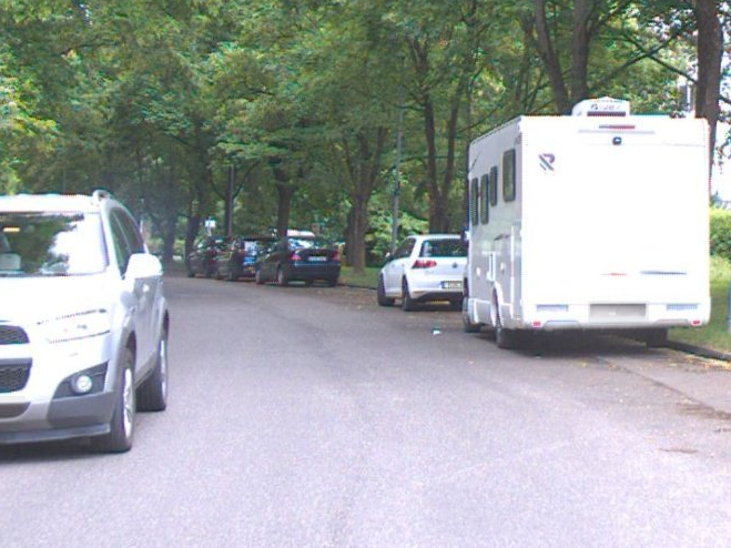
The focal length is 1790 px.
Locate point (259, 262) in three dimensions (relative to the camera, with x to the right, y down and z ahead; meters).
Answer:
(-3.28, -0.37, 57.27)

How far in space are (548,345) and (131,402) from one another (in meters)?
11.7

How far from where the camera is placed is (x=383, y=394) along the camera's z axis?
666 inches

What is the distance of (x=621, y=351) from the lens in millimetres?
22455

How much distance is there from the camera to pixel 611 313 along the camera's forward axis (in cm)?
2114

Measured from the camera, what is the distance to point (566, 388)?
17.3m

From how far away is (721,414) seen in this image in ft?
48.6

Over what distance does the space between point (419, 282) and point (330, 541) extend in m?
26.1

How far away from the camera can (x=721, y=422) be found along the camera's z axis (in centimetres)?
1423

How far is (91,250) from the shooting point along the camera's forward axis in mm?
14439

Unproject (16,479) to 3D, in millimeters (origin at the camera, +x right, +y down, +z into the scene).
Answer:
(-2129, 1202, 11428)

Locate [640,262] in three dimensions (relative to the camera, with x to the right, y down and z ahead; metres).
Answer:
(3.27, -0.13, 21.17)

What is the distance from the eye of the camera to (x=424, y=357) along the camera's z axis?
21.4 m

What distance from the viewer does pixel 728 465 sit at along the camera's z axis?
38.0 feet

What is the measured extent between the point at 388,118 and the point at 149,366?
38.9 m

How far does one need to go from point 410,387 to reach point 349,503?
23.6 feet
